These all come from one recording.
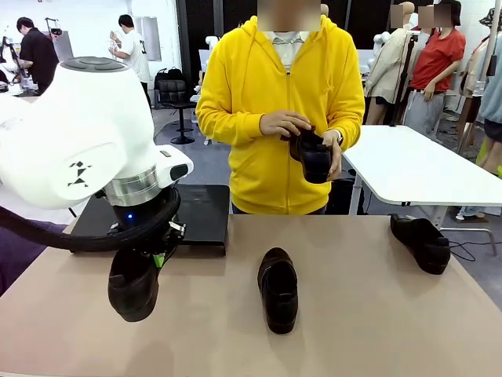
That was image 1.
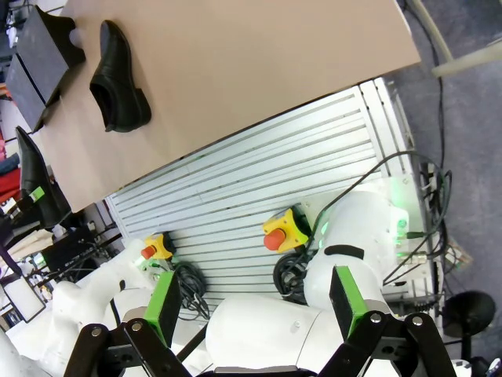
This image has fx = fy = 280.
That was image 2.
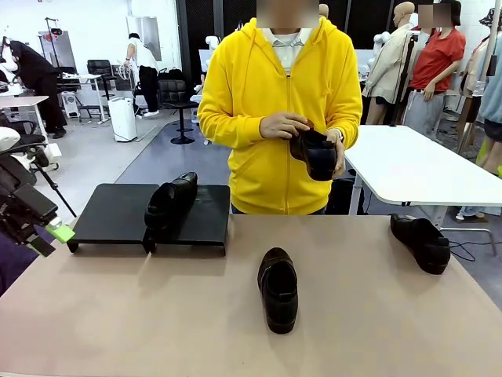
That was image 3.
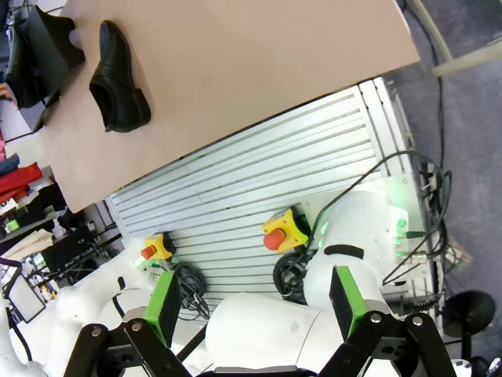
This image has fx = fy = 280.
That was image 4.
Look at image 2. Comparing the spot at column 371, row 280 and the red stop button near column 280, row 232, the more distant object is the red stop button near column 280, row 232.
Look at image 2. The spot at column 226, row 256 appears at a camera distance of 82 cm.
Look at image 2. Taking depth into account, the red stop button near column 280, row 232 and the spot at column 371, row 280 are 28 cm apart.
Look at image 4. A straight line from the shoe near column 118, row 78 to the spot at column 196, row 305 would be 77 cm long.
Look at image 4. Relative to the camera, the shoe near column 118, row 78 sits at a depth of 49 cm.
